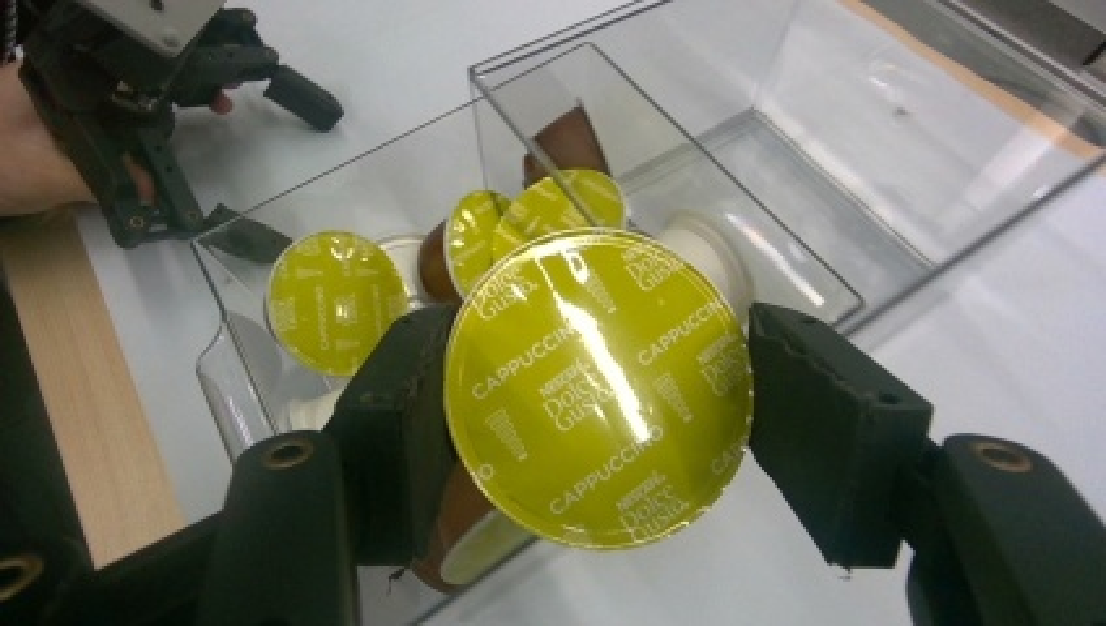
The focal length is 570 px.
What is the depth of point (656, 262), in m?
0.093
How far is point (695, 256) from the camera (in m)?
0.206
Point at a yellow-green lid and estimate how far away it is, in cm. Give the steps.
Location: (598, 387)
Endpoints: (598, 230), (598, 549)
Span in pixels = 549 − 230 = 319 px
Real span ≈ 5.0 cm
Distance = focal length × real span ÷ span in pixels = 570 × 5.0 ÷ 319 = 8.9 cm
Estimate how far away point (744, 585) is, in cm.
22.7
